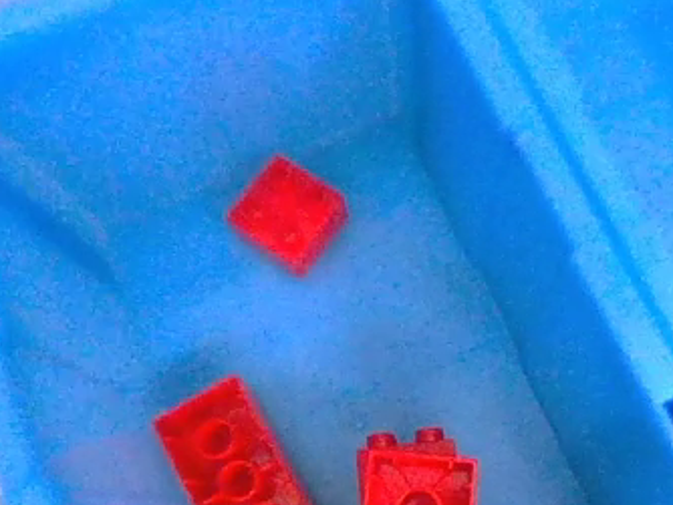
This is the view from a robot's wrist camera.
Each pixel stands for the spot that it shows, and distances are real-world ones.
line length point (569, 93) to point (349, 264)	12.7 centimeters
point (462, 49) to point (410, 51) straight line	5.4 centimeters
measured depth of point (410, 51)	26.1 centimeters
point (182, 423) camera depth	27.1 centimeters
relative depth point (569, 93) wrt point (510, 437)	-7.7 centimeters
